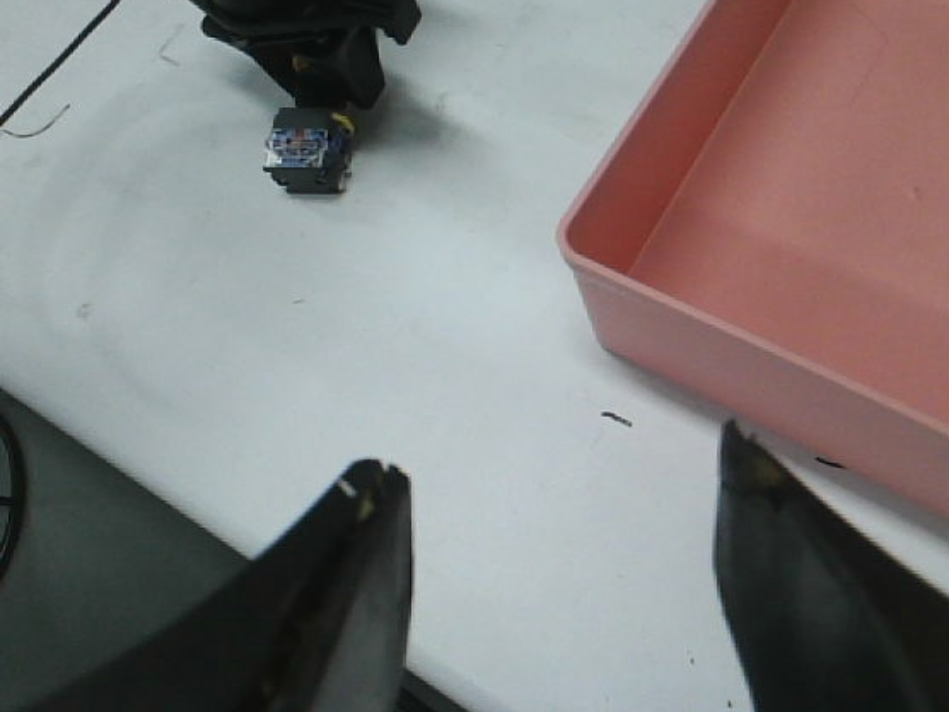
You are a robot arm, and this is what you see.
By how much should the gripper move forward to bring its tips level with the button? 35 centimetres
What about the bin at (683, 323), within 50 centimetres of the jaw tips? yes
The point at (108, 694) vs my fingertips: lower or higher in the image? lower
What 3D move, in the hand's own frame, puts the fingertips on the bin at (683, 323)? 5 centimetres to the right, 6 centimetres down and 20 centimetres forward
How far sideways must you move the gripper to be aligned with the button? 13 centimetres to the left
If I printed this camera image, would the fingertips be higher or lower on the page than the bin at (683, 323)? lower
